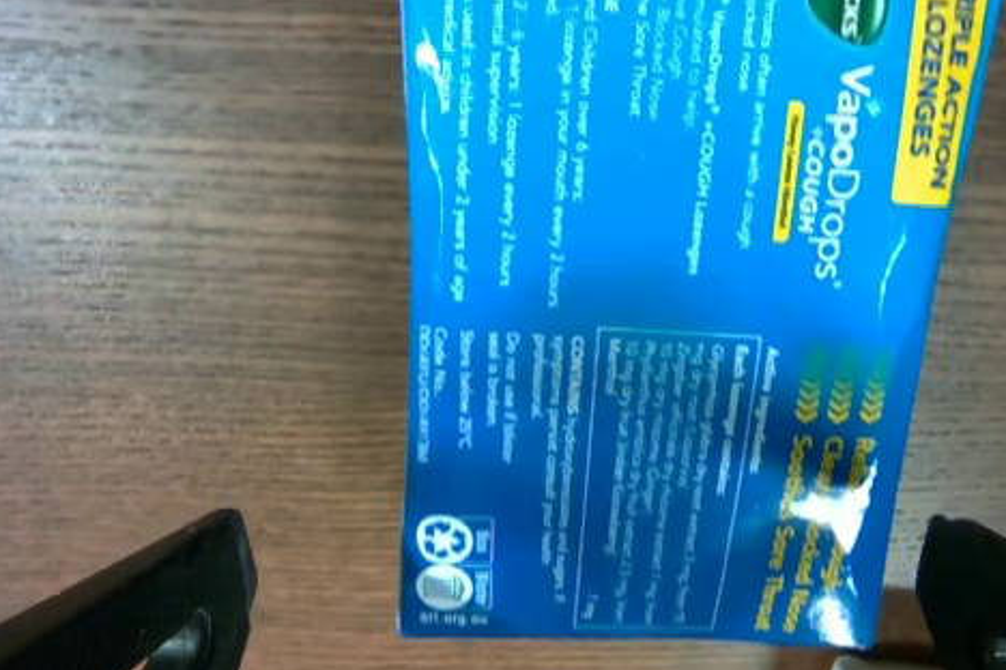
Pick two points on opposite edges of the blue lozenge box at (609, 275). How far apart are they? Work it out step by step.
Physical span ≈ 7.6 cm
Opposite edges: (411, 270), (936, 285)
Apparent span = √((936 − 411)² + (285 − 270)²) = 525 px
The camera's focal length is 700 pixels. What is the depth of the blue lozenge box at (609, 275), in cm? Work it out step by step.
Distance from the camera = focal length × physical span ÷ apparent span = 700 × 7.6 ÷ 525 = 10.1 cm
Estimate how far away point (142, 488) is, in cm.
13.6
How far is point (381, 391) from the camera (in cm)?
13.4
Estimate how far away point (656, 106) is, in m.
0.10
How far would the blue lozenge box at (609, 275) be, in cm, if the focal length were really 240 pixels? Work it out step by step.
Distance from the camera = focal length × physical span ÷ apparent span = 240 × 7.6 ÷ 525 = 3.5 cm
